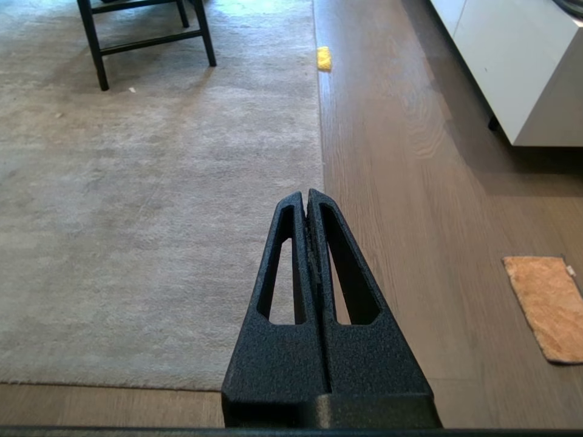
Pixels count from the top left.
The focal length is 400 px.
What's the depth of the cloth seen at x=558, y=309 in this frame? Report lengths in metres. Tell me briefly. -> From where the picture was taken, the cloth seen at x=558, y=309 is about 0.838 m away.
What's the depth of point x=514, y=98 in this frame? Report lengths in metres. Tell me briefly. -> From where the picture was taken, point x=514, y=98 is about 1.030 m away.
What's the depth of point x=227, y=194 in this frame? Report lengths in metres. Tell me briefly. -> From where the picture was taken, point x=227, y=194 is about 1.035 m away.
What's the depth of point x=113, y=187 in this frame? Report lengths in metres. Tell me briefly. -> From where the picture was taken, point x=113, y=187 is about 1.040 m away.
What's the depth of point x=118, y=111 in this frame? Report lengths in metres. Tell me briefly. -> From where the picture was taken, point x=118, y=111 is about 1.262 m away.
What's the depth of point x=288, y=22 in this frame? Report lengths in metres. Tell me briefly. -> From where the picture was taken, point x=288, y=22 is about 1.706 m away.
